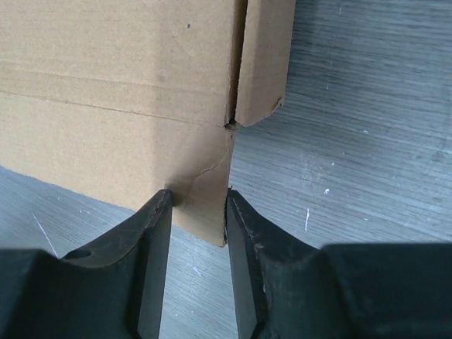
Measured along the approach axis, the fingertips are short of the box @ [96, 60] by 4.2cm.
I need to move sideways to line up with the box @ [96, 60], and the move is 4.6cm left.
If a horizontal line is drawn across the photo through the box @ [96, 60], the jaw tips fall below it.
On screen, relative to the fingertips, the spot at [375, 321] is lower.
